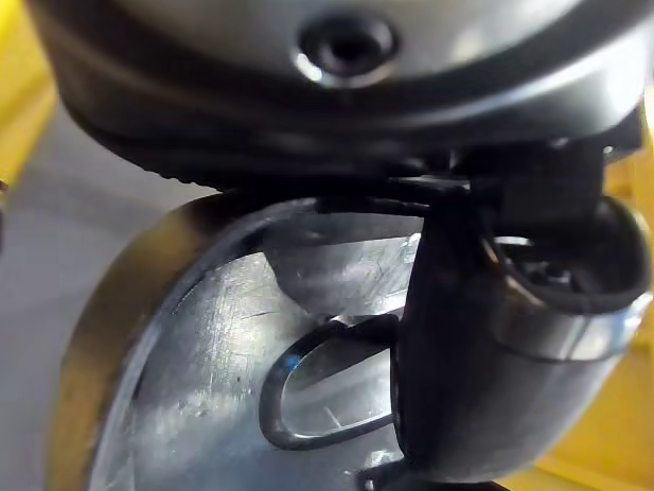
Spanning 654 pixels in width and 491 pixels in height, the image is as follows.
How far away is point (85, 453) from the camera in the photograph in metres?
0.060

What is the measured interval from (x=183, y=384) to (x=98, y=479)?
2.3 centimetres

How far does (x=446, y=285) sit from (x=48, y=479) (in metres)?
0.089

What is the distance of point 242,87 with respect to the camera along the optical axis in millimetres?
44

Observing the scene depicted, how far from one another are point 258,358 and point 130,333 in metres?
0.034

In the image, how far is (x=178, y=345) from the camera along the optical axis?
7.9 centimetres

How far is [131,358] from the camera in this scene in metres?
0.063

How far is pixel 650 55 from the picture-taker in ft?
0.127

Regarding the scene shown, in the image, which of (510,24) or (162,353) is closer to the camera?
(510,24)

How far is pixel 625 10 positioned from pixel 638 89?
1.1 centimetres

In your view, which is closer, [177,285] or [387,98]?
[387,98]

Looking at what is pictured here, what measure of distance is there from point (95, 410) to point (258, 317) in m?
0.037

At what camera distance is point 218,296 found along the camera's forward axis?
0.079 metres

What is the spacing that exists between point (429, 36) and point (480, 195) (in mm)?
26

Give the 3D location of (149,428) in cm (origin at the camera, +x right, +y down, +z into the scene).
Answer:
(-4.3, 4.5, 7.8)

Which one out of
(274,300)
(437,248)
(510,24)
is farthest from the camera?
(274,300)

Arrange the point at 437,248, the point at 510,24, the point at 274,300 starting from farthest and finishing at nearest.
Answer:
the point at 274,300 → the point at 437,248 → the point at 510,24

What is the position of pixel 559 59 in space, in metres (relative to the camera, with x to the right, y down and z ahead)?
(0.029, -0.023, 0.039)

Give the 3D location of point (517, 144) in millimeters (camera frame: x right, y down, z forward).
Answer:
(29, -15, 47)

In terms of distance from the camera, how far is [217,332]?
0.080 m

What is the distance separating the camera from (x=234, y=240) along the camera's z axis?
69 mm

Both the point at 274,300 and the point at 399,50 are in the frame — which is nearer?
the point at 399,50

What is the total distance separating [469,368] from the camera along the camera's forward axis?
5.8 cm
